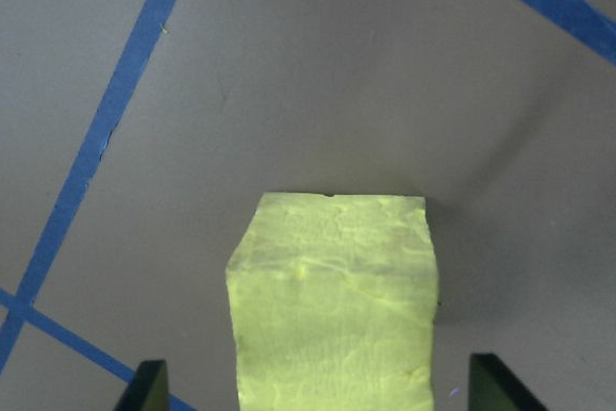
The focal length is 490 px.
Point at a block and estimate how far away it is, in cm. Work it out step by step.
Position in the image: (333, 280)
Opposite edges: (231, 312), (432, 318)
Size in pixels = √((432 − 231)² + (318 − 312)²) = 201 px
Actual size ≈ 5.6 cm
Depth = focal length × actual size ÷ size in pixels = 490 × 5.6 ÷ 201 = 13.7 cm
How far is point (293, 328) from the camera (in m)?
0.142
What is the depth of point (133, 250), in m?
0.221
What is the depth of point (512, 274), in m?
0.189
